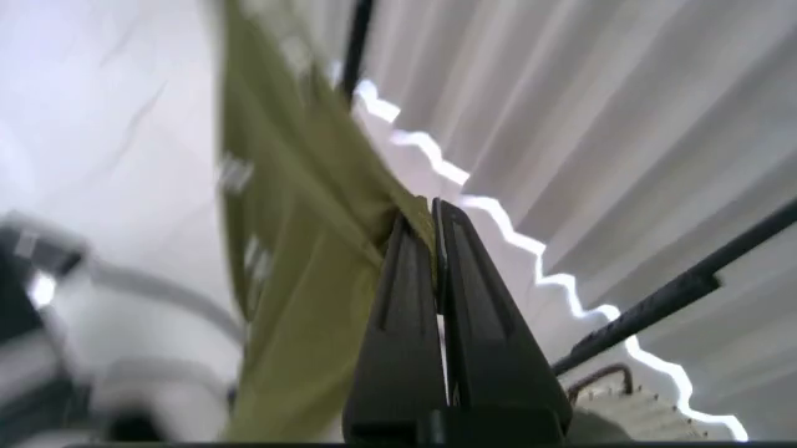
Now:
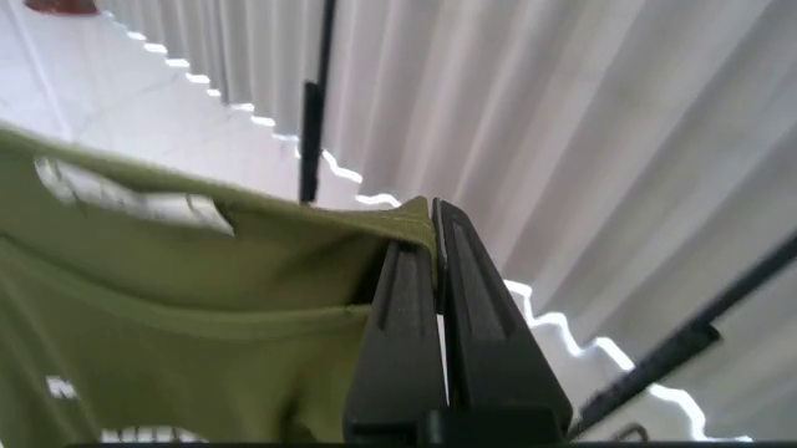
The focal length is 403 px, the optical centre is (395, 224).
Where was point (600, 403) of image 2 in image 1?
[592, 340]
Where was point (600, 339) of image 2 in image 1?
[604, 306]
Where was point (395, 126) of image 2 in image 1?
[437, 65]
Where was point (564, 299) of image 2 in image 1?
[576, 262]
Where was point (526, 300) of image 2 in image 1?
[538, 258]
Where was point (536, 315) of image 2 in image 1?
[545, 274]
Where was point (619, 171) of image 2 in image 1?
[657, 137]
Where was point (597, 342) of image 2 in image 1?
[599, 309]
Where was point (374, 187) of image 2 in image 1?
[411, 124]
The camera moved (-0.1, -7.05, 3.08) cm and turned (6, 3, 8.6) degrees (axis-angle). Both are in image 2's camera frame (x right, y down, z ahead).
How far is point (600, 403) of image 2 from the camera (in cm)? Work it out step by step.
Same point in image 1: (592, 340)
Lens distortion: small
Without the rotation = (592, 340) rotated by (-6, -3, -8.6) degrees = (591, 354)
Parallax in y = 354 - 403 = -49 px
Pixels from centre = 354 - 224 = 130 px
Depth = (focal length * move down - pixels from centre * move ahead) / parallax = (403 * (-7.05) - 130 * 3.08) / (-49) = (-2841.15 - 400.4) / (-49) = -3241.55 / (-49) = 66.2 cm
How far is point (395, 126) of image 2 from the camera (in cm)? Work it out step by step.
Same point in image 1: (437, 65)
Lens distortion: small
Without the rotation = (437, 65) rotated by (-6, -3, -8.6) degrees = (395, 109)
Parallax in y = 109 - 126 = -17 px
Pixels from centre = 109 - 224 = -115 px
Depth = (focal length * move down - pixels from centre * move ahead) / parallax = (403 * (-7.05) - (-115) * 3.08) / (-17) = (-2841.15 - (-354.2)) / (-17) = -2486.95 / (-17) = 146.3 cm
